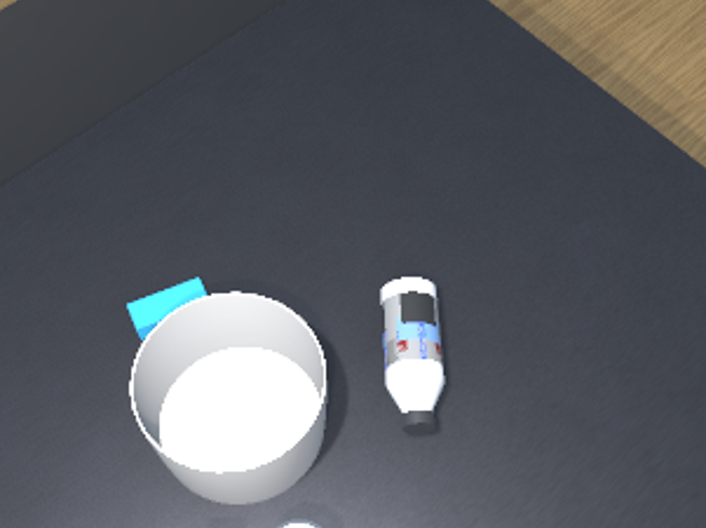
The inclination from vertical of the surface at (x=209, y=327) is 3 deg.
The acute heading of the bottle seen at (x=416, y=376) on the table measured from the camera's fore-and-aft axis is 2 deg.
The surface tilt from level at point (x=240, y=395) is 0 deg.
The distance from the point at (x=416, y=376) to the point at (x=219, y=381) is 19.1 centimeters.
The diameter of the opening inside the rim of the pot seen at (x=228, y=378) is 16.1 centimeters.
